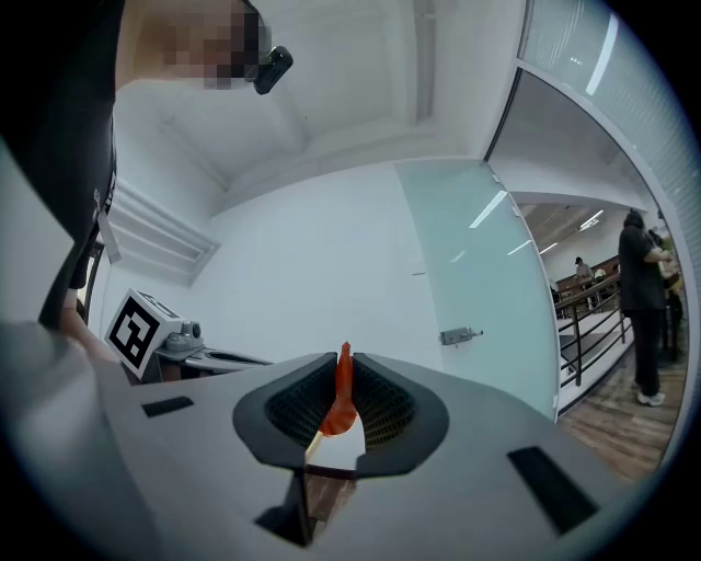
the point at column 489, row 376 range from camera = 69.3 cm
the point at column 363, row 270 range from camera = 108.4 cm
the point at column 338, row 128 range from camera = 174.6 cm
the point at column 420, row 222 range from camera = 105.5 cm
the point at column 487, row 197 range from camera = 98.6 cm
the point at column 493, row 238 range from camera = 90.3 cm
